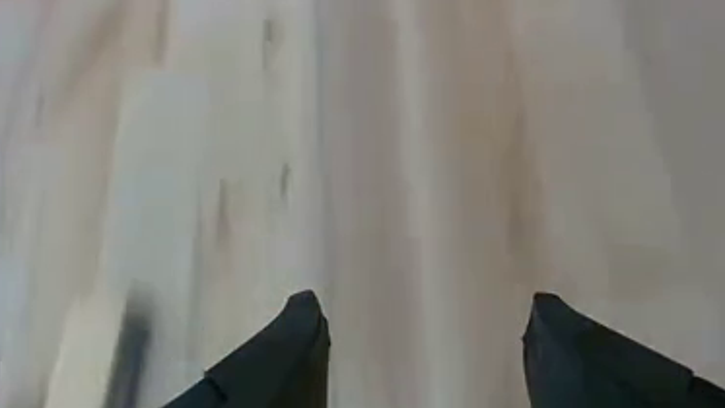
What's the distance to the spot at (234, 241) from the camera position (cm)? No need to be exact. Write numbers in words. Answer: Twenty-four centimetres.
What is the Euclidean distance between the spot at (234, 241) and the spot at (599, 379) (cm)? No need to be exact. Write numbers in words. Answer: Eighteen centimetres.
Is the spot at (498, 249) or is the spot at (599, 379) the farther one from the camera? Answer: The spot at (498, 249).
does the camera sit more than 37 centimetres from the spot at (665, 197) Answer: No.
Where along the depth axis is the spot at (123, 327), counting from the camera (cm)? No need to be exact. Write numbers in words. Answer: Twenty-two centimetres.
